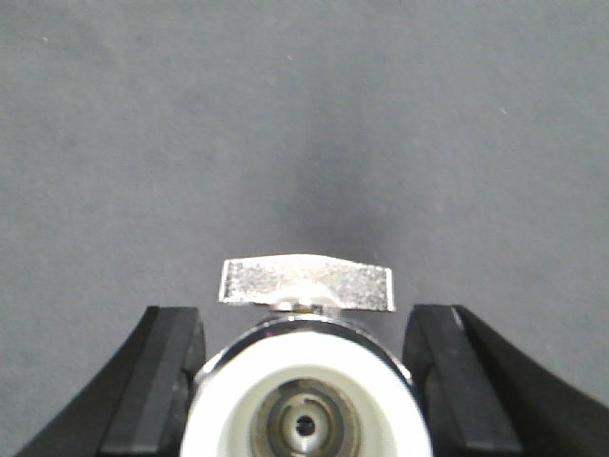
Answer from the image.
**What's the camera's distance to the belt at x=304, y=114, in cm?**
49.5 centimeters

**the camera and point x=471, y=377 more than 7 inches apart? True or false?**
false

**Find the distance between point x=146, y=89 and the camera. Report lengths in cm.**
49.6 centimeters

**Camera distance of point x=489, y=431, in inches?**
3.1 inches

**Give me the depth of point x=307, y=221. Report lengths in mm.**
450 millimeters

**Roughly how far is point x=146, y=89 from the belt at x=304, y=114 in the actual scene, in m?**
0.168 meters

